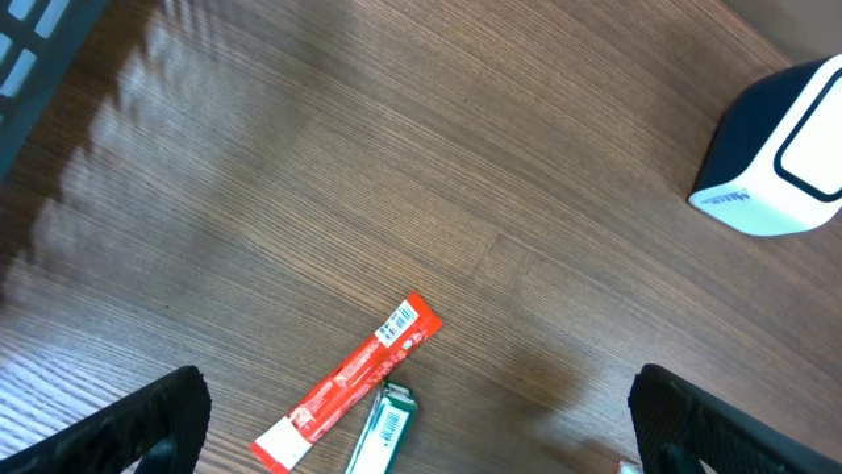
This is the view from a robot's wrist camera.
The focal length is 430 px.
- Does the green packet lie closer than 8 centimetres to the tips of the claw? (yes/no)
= No
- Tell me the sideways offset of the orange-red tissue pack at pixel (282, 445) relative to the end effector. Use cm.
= left 9.7
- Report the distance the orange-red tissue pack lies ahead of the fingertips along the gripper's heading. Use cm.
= 13.2
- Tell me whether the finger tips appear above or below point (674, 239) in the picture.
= Below
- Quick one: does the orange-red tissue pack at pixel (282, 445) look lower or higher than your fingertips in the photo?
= Lower
